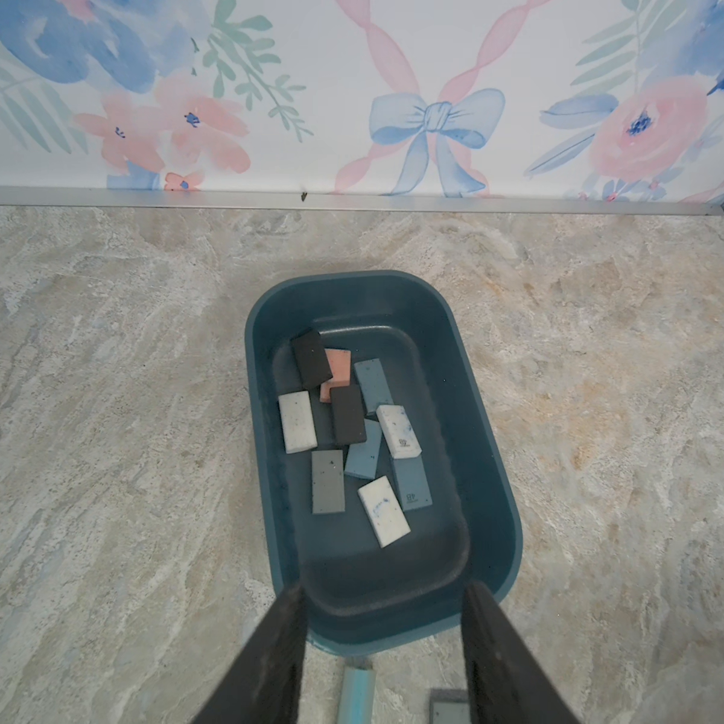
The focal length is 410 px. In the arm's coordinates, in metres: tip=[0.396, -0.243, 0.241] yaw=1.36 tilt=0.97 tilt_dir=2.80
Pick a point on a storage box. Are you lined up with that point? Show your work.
Storage box: at (491, 489)
Going straight down, the gripper lands at: (327, 599)
Error right in the image ≈ 0.112 m
Error up in the image ≈ 0.066 m
Image right, in the arm's axes = (cos(yaw), sin(yaw)) = (cos(1.36), sin(1.36)) = (0.209, 0.978)
Image up, in the arm's axes = (-sin(yaw), cos(yaw)) = (-0.978, 0.209)
Move = error right * image right + error up * image up = 0.112 * (0.209, 0.978) + 0.066 * (-0.978, 0.209) = (-0.041, 0.123) m
New position = tip + move = (0.396, -0.243) + (-0.041, 0.123) = (0.355, -0.120) m
Distance to move = sqrt((-0.041)^2 + 0.123^2) = 0.130 m
Lined up (within 0.02 m)? 0.130 >= 0.02, so no
